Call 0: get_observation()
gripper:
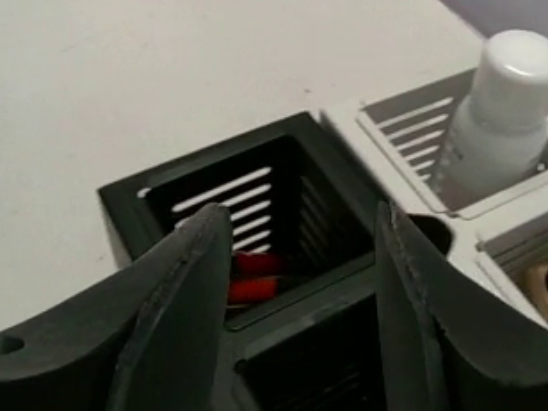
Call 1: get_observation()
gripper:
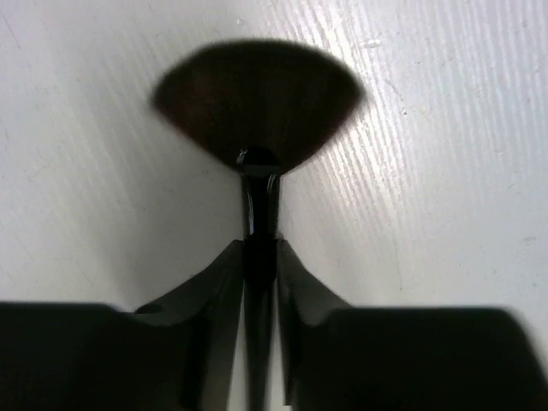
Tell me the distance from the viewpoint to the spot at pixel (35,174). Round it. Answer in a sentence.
The depth is 5 inches.

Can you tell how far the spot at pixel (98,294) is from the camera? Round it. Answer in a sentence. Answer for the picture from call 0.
The depth is 4 inches.

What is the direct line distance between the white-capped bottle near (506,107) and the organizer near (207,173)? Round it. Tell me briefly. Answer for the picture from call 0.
roughly 5 inches

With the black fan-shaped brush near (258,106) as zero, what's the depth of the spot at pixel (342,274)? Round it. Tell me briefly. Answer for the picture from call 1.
By about 1 inch.

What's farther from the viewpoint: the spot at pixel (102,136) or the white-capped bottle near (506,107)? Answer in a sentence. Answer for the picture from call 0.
The spot at pixel (102,136) is deeper.

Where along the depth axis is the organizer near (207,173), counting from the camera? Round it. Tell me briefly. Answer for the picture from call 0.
Maybe 13 inches.

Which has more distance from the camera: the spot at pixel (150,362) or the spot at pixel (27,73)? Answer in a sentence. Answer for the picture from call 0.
The spot at pixel (27,73) is further away.

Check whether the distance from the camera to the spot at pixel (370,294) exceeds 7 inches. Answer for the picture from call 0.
Yes

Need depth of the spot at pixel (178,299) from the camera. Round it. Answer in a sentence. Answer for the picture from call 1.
I'd say 3 inches.

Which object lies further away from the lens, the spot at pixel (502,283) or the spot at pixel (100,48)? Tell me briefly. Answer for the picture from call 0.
Probably the spot at pixel (100,48).

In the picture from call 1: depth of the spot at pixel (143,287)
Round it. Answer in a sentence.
I'd estimate 6 inches.

